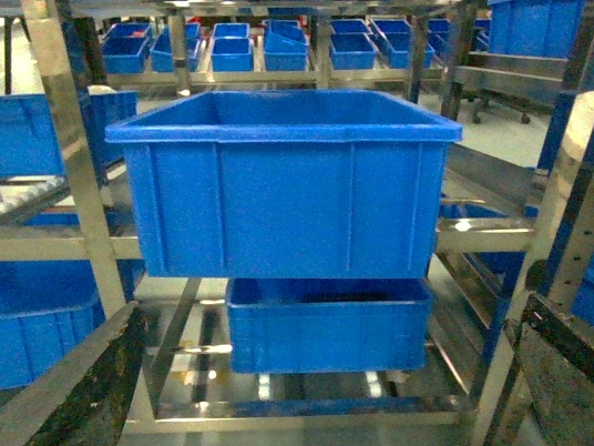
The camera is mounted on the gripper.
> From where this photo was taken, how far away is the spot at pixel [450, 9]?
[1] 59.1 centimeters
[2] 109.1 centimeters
[2]
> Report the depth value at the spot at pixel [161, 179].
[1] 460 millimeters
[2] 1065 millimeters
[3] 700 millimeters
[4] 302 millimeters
[1]
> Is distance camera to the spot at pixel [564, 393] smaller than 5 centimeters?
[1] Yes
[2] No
[2]
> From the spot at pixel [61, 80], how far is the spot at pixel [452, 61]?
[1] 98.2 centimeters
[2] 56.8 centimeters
[1]
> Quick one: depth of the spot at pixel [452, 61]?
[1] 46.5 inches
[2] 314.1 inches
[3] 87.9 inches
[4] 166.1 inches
[1]
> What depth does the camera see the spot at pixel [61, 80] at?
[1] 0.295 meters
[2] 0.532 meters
[2]
